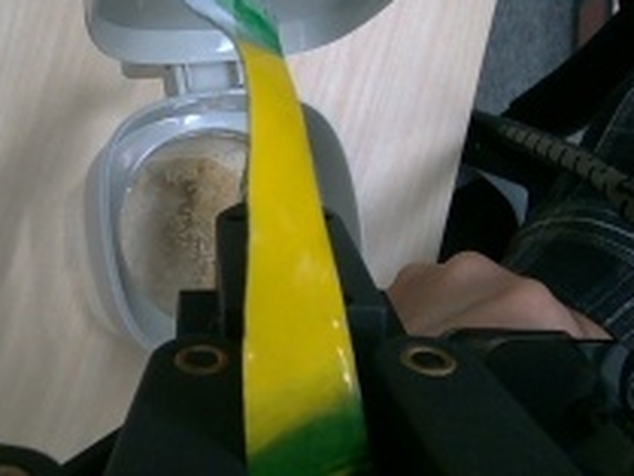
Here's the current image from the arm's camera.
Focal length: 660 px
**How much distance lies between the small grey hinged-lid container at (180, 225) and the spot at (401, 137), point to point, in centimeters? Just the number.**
16.3

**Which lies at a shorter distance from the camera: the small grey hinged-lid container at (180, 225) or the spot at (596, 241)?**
small grey hinged-lid container at (180, 225)

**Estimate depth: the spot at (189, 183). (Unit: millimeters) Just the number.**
195

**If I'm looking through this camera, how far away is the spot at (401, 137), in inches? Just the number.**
12.9

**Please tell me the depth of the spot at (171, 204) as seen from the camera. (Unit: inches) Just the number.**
7.6

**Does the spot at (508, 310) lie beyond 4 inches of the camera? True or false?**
True.

